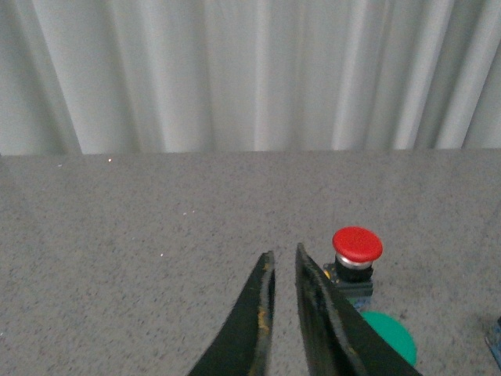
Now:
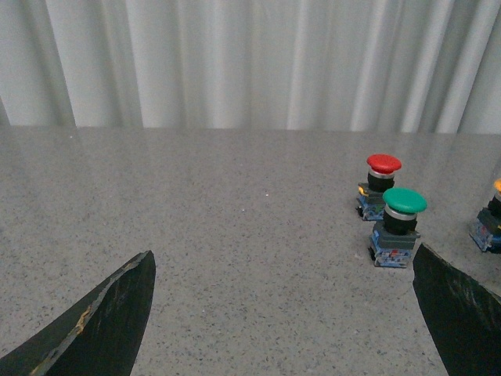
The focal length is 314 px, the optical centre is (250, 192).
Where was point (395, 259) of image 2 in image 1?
out of view
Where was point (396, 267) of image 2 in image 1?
out of view
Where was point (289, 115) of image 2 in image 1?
[256, 133]
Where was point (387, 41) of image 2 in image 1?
[373, 40]
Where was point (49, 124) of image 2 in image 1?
out of view
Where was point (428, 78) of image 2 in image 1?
[426, 85]
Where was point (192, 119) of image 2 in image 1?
[142, 140]
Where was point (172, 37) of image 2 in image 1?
[104, 43]
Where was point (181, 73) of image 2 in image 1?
[121, 86]
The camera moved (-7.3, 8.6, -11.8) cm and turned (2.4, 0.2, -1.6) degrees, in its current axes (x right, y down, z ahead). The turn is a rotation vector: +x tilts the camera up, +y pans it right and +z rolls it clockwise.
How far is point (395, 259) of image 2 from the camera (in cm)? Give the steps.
In image 1: out of view, so can't triangulate
Estimated depth ≈ 30.9 cm
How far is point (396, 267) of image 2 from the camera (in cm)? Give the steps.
In image 1: out of view, so can't triangulate
Estimated depth ≈ 31.4 cm
